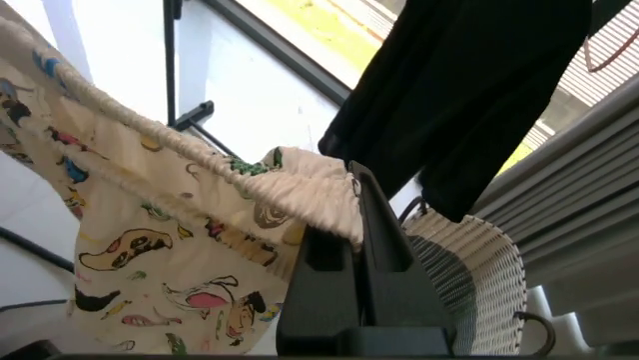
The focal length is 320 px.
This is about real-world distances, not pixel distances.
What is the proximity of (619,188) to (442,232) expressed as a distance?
0.51 metres

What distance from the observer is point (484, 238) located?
0.88 metres

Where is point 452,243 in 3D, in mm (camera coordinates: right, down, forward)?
(386, 181, 918)

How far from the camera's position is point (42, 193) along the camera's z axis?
91.8 centimetres

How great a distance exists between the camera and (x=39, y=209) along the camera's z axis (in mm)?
891

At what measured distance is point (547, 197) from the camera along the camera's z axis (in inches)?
39.72

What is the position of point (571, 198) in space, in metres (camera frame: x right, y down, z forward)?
(0.771, 0.057, 0.970)

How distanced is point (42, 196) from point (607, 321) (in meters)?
1.88

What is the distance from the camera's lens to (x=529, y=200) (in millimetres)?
1050

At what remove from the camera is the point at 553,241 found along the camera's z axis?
1067 millimetres

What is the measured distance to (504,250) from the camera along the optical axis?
2.789ft

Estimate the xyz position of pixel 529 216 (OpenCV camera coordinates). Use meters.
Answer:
(0.707, 0.123, 1.068)

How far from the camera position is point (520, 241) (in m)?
1.13

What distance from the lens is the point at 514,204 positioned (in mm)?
1084

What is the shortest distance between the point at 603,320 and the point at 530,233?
442 millimetres

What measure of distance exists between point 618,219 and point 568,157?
0.22m
